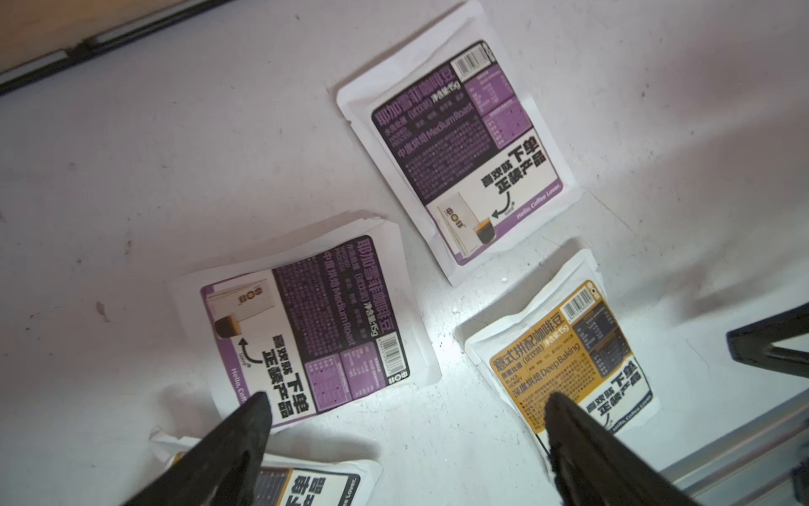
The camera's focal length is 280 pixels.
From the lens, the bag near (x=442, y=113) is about 0.156 meters away.
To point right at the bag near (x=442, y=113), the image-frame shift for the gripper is up.
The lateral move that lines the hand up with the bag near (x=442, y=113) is 0.020 meters to the right.
